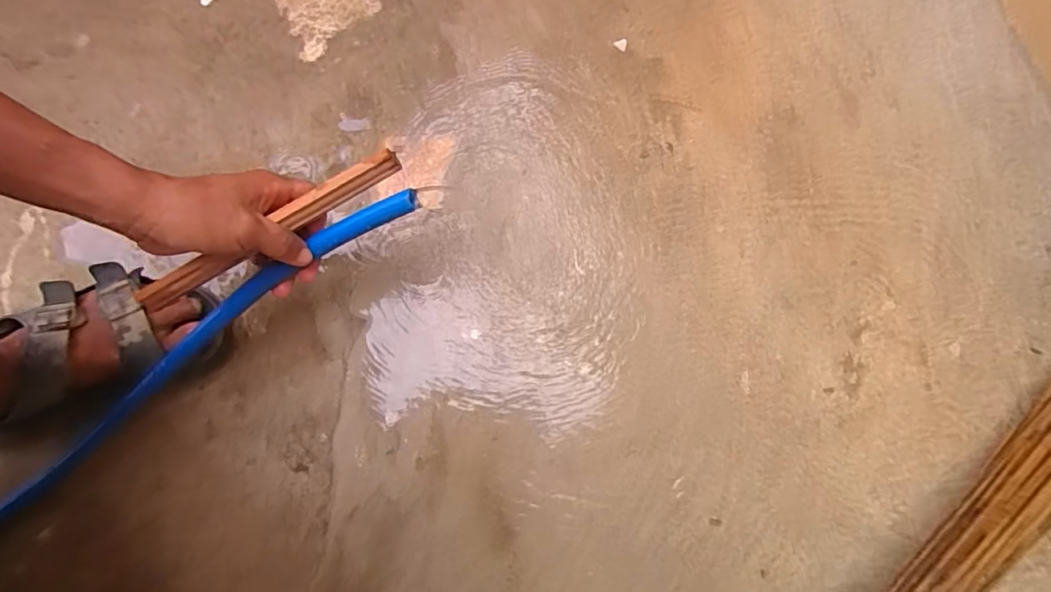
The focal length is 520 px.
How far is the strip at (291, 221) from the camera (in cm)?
39.5
